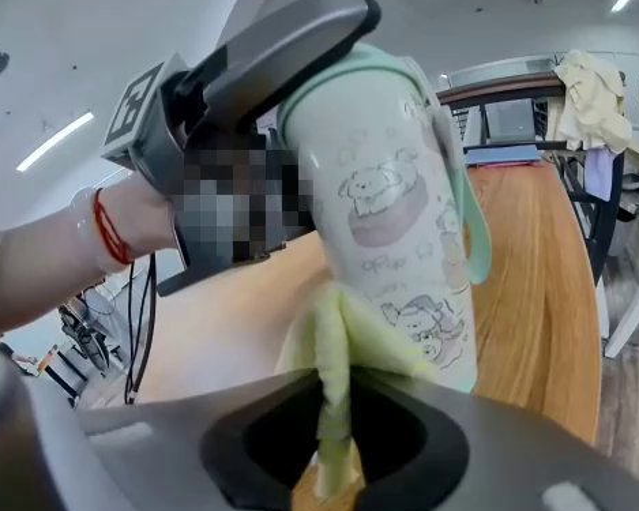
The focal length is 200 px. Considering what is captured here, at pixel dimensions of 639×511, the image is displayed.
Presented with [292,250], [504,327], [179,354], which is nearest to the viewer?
[504,327]

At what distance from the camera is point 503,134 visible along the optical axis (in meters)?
3.501

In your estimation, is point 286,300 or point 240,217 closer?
point 240,217

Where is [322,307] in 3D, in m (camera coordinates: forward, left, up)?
(0.083, -0.001, -0.021)

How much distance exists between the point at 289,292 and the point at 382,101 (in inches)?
10.00

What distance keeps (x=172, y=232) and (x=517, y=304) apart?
0.270 meters

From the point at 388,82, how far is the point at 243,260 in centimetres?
13.0

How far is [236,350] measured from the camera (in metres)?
0.227

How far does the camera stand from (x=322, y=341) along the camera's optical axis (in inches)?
3.03

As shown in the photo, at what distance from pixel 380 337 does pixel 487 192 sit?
0.397 metres

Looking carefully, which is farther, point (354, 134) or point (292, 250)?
point (292, 250)

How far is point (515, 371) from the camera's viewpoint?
8.7cm

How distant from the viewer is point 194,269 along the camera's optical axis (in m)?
0.122

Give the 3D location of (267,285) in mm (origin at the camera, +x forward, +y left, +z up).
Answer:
(341, 87, -50)

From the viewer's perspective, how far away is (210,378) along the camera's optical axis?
0.666 feet

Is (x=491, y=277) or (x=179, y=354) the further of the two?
(x=179, y=354)

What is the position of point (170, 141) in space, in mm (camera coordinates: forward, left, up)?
(99, 86, 66)

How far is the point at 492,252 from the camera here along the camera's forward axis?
0.184 metres

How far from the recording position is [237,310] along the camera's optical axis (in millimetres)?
310

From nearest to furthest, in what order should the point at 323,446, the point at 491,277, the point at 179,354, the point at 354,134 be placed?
1. the point at 323,446
2. the point at 354,134
3. the point at 491,277
4. the point at 179,354

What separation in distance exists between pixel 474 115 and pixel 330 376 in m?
6.011

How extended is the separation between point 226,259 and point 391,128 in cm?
11.5

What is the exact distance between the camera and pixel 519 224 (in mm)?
197
